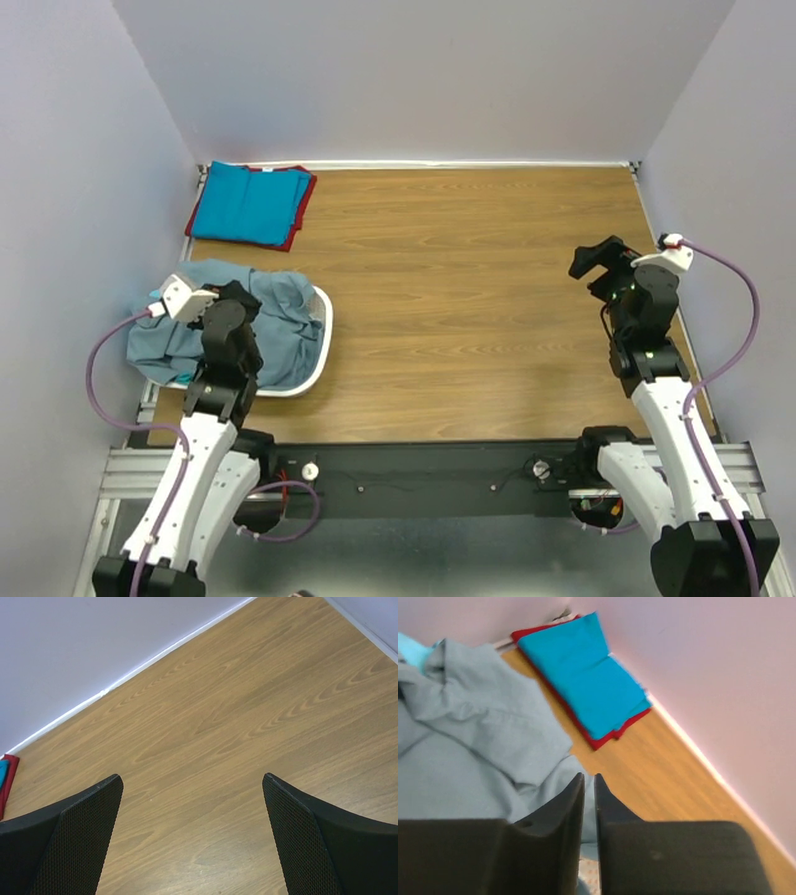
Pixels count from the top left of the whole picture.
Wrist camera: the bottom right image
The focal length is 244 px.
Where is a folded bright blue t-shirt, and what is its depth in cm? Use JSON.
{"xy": [584, 678], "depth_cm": 46.6}
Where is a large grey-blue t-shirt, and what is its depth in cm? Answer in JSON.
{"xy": [466, 733], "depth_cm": 24.3}
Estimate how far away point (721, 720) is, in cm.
60.5
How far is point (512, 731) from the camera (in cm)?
24.7
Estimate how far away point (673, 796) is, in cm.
52.6
